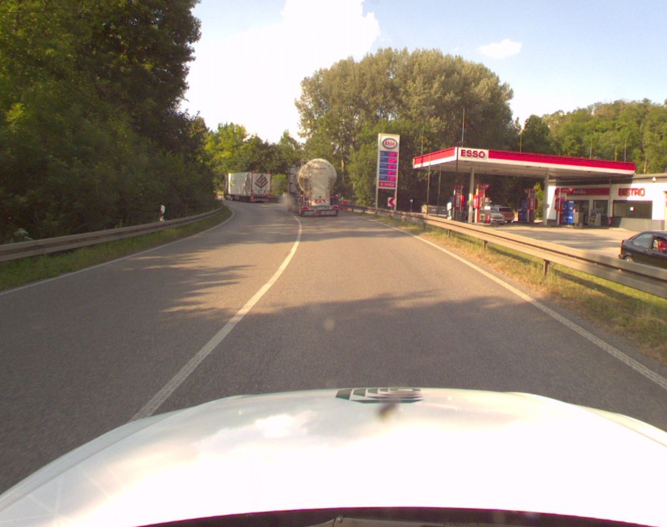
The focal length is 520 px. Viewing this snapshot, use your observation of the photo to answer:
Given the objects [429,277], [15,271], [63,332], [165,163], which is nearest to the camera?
[63,332]

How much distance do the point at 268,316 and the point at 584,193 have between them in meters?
45.3

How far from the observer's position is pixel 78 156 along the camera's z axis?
16447 millimetres

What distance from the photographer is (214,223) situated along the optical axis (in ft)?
89.4

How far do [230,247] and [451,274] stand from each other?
26.1 feet

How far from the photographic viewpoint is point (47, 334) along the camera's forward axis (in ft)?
20.6

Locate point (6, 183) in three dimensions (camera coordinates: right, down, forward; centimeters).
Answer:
(-925, -231, 1536)

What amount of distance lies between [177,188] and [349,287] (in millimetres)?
23450

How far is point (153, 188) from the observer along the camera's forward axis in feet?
81.2

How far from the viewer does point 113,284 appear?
956cm

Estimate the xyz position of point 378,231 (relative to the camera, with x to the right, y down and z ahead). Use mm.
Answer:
(1878, -1306, 21165)

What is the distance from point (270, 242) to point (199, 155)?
825 inches

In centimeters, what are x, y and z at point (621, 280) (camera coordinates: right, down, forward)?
(359, 21, 628)

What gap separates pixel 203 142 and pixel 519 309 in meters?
32.7

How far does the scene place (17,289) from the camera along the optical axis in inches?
365

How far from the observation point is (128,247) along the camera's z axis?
14806mm

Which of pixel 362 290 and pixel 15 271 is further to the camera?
pixel 15 271

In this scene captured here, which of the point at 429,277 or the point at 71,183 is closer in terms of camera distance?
the point at 429,277

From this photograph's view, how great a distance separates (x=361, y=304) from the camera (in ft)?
24.1

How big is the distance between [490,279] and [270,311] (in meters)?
4.17

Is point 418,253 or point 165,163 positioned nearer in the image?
point 418,253

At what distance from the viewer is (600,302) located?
6.73 m

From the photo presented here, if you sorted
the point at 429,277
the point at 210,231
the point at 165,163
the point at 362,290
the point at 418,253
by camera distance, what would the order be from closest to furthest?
the point at 362,290
the point at 429,277
the point at 418,253
the point at 210,231
the point at 165,163
